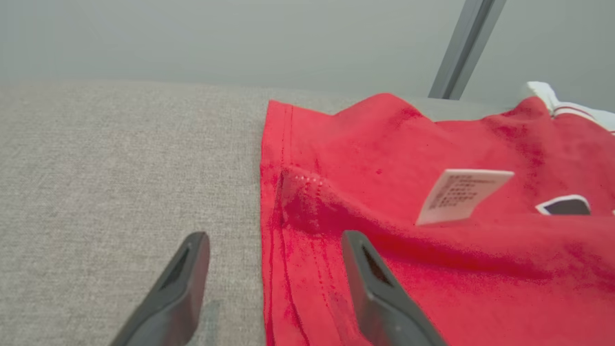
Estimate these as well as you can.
Next, the distance between the surface at [156, 45] and the surface at [64, 344]. 51.1 cm
I'd like the distance from the camera to the surface at [262, 112]. 26.2 cm
Tell me how far into the scene the surface at [434, 136] sits, measured from the camera. 23.3 cm
which is deeper the surface at [179, 94] or the surface at [64, 344] The surface at [179, 94]
Given 20 cm, is the surface at [221, 331] nearer the camera than that? Yes or no? Yes
How far away does the surface at [156, 45] sit from the point where this was shot? 52.1 cm
